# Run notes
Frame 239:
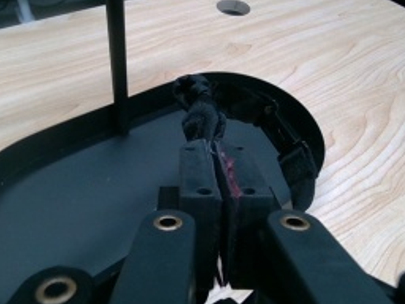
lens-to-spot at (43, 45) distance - 39.1 centimetres
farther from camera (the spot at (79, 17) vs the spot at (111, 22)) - the spot at (79, 17)
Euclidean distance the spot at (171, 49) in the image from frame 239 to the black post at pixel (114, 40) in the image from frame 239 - 18.9 centimetres
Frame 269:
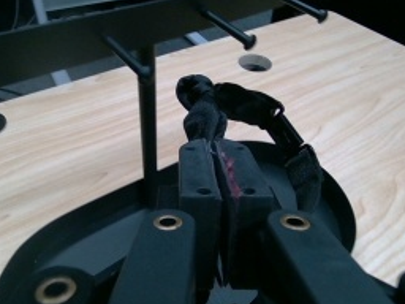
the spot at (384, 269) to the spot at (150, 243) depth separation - 23.2 centimetres
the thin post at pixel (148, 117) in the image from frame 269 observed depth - 23.4 centimetres
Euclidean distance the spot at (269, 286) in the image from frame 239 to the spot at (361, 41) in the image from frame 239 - 48.0 centimetres
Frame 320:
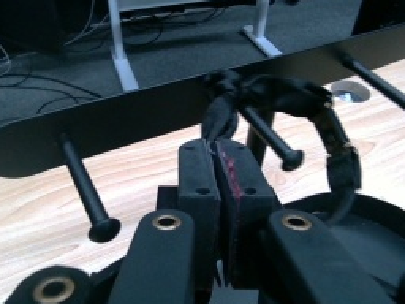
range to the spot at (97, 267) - 27.9 centimetres
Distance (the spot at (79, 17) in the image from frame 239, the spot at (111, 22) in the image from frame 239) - 25.8 centimetres
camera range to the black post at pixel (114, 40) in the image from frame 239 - 23.2 centimetres
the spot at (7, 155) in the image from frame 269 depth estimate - 35.1 centimetres
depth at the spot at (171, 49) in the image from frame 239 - 41.4 centimetres
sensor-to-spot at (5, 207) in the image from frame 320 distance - 31.2 centimetres
